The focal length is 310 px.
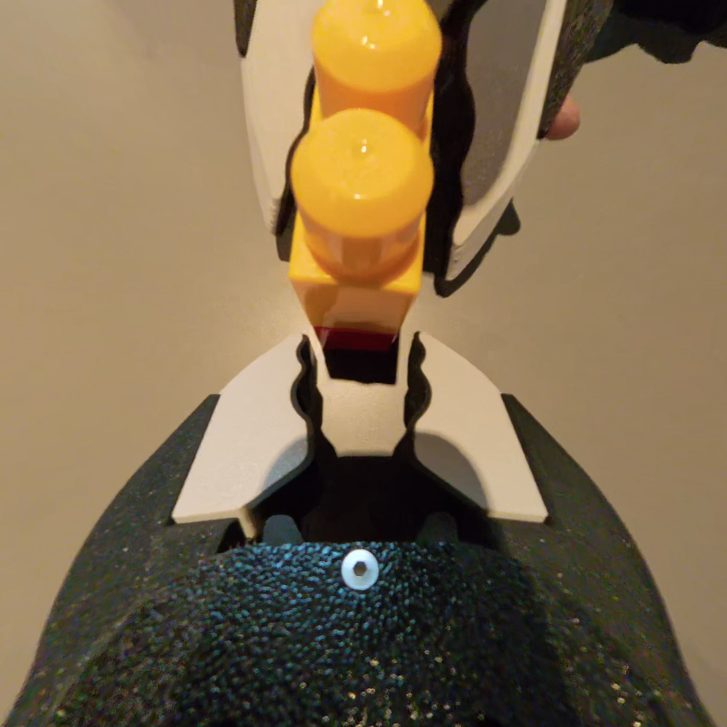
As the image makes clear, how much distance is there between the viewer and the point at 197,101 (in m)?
0.166

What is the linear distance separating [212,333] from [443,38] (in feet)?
0.517

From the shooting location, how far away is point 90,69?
167mm

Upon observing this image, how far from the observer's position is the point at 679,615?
131 millimetres

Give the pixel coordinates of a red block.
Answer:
[354,339]

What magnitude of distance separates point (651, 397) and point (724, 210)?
0.384 ft

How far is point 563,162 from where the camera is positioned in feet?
0.552

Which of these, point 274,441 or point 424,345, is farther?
point 424,345

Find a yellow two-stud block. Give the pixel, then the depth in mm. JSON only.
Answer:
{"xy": [362, 189], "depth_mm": 53}

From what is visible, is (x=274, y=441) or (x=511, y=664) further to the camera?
(x=274, y=441)

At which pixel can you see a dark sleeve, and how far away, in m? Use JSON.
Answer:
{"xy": [668, 27], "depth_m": 0.187}

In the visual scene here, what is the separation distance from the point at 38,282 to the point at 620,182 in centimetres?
30.3

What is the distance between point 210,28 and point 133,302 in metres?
0.166

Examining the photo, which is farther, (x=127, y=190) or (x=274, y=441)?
(x=127, y=190)

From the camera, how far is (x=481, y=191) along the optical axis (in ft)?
0.367

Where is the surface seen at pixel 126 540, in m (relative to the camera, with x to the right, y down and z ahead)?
(-0.044, 0.033, 0.057)

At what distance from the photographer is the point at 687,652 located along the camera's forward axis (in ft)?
0.423

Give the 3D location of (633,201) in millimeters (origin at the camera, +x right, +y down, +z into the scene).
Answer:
(147, -88, 166)

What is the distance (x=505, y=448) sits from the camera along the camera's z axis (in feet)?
0.252

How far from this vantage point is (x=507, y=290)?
0.154m
